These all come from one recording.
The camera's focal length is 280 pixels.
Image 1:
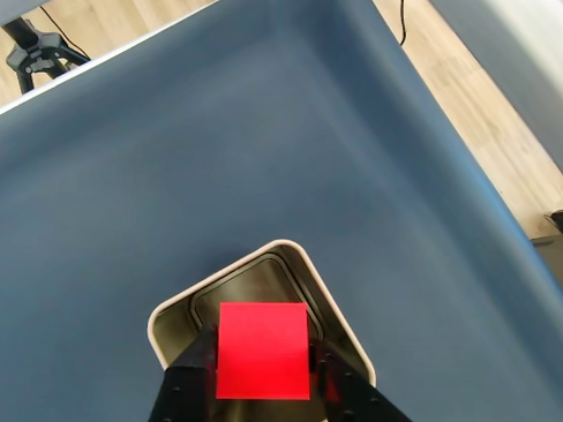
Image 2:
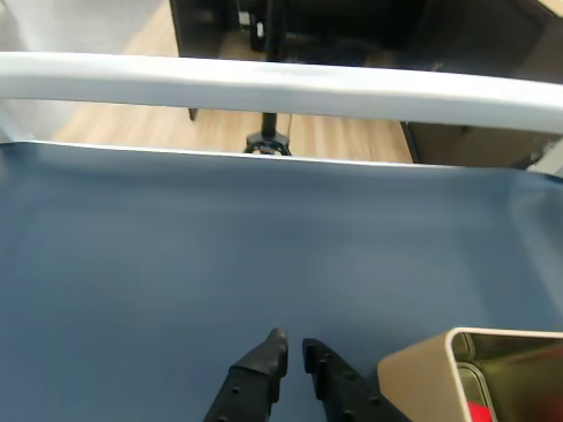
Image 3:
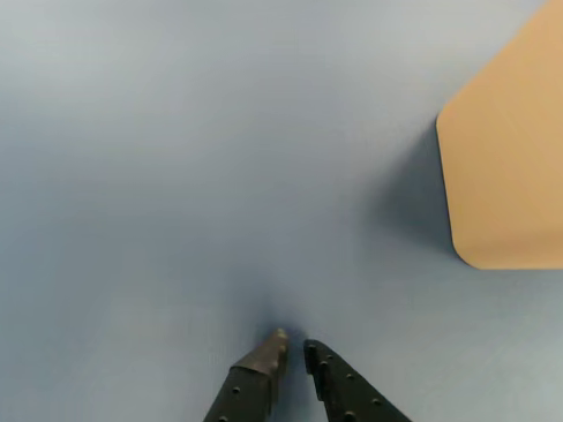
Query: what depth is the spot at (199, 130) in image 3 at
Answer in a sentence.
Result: I'd estimate 13.4 centimetres.
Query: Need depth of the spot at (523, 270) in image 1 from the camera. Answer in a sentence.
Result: The camera is 19.5 centimetres from the spot at (523, 270) in image 1.
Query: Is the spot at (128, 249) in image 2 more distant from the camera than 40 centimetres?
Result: No
